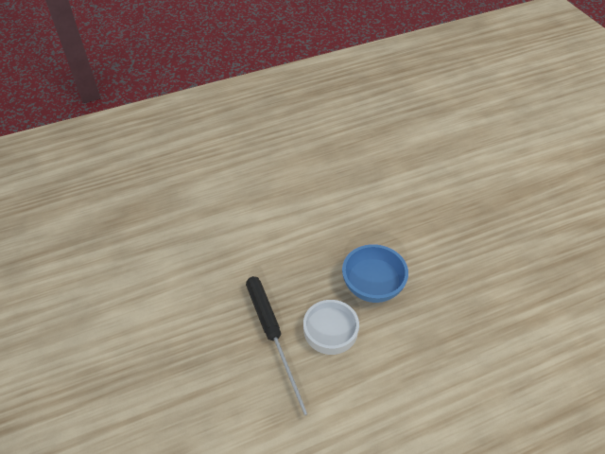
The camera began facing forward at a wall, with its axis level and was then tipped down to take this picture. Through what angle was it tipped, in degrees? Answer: 50
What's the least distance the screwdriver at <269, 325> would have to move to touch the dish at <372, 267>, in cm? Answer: 8.2
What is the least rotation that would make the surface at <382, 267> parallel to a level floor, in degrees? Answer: 1
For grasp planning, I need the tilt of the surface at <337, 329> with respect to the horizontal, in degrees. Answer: 0
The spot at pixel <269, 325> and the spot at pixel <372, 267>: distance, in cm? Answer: 13.6
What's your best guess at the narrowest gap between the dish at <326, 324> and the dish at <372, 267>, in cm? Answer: 1.5
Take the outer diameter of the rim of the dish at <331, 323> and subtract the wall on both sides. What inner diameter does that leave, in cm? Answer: 5.0
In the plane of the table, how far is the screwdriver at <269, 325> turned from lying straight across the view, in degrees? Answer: 69
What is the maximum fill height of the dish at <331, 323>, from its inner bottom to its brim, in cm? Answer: 1.0
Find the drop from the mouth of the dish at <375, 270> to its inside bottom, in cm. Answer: 1.6
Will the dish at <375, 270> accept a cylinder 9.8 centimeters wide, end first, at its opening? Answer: No
